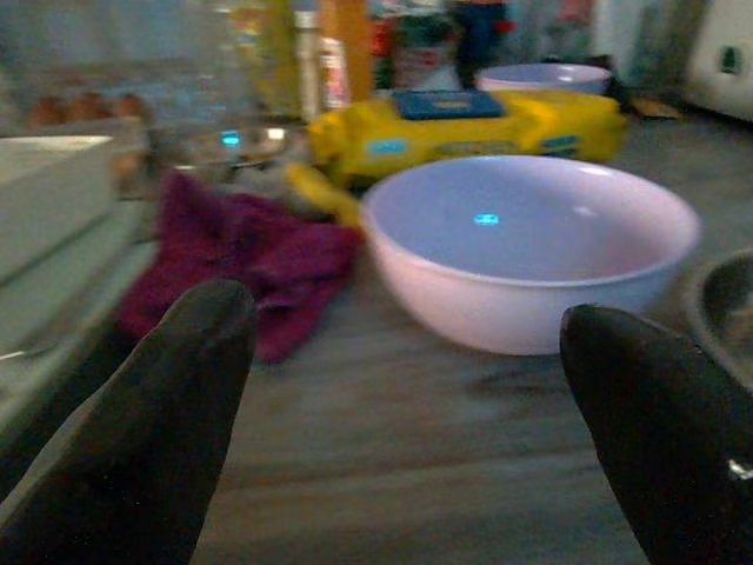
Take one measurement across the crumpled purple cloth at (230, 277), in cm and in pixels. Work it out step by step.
True size ≈ 9.3 cm
Opposite edges: (157, 255), (326, 306)
Apparent size = √((326 − 157)² + (306 − 255)²) = 177 px
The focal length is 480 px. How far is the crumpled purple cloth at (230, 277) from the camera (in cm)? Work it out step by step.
Distance from the camera = focal length × true size / apparent size = 480 × 9.3 / 177 = 25.2 cm
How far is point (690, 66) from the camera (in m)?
0.550
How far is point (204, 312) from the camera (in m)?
0.082
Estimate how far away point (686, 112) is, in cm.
55.3
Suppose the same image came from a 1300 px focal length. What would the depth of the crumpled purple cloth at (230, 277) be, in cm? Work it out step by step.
Distance from the camera = focal length × true size / apparent size = 1300 × 9.3 / 177 = 68.3 cm
